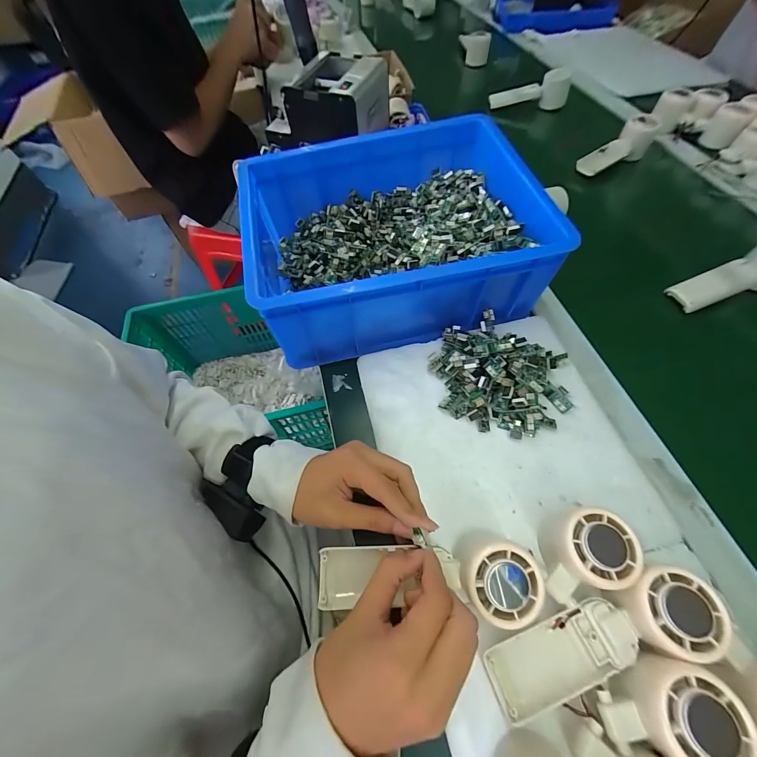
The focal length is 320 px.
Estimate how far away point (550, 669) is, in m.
0.225
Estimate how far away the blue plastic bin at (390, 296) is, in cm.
41.5
